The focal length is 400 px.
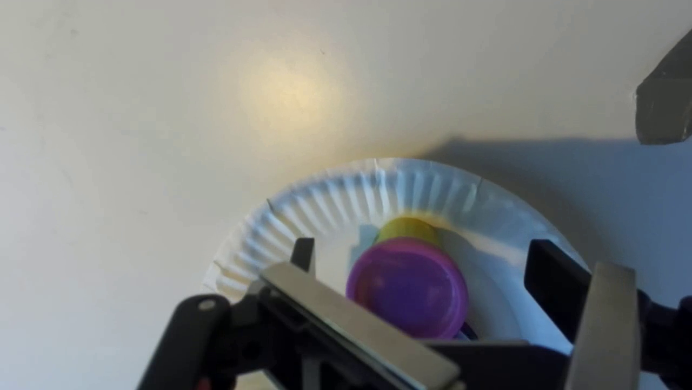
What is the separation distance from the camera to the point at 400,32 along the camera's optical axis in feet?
0.65

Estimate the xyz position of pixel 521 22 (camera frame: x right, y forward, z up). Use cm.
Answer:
(8.4, 19.0, 8.4)

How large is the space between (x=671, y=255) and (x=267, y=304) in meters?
0.21

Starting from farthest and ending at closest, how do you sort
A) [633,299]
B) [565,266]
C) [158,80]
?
1. [158,80]
2. [565,266]
3. [633,299]

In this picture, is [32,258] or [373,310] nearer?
[373,310]

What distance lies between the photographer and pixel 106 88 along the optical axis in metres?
0.22

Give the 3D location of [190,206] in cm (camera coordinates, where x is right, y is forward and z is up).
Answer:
(-9.1, 23.0, -0.6)

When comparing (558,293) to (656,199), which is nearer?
(558,293)

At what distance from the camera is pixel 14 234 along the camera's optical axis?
0.816 feet

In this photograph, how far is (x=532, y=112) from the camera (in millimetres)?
197

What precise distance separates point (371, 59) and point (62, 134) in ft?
0.60

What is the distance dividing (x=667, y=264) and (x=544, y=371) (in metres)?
0.17

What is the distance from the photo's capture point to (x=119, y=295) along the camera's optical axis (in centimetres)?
24.8

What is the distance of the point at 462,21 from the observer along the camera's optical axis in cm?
19.4

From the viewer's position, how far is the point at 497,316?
215mm

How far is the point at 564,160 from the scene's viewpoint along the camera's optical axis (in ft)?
0.65

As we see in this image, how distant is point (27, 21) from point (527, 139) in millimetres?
278

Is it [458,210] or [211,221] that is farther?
[211,221]

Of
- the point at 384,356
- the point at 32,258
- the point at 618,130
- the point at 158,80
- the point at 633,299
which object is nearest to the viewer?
the point at 384,356

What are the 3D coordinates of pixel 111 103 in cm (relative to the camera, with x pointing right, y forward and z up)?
(-13.3, 22.4, 5.3)

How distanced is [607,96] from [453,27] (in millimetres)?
81

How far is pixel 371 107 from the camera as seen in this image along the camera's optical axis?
0.679 feet
